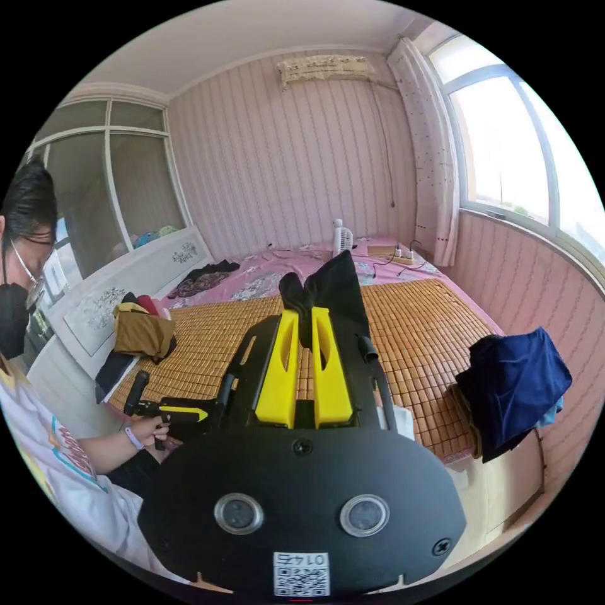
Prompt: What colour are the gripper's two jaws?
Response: Bright yellow

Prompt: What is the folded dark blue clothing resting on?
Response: The bed with the bamboo mat

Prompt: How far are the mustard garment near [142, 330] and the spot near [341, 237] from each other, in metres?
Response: ~1.43 m

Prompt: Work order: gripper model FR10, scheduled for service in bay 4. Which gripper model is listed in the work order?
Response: The gripper model listed is FR10.

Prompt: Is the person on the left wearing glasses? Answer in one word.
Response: Yes

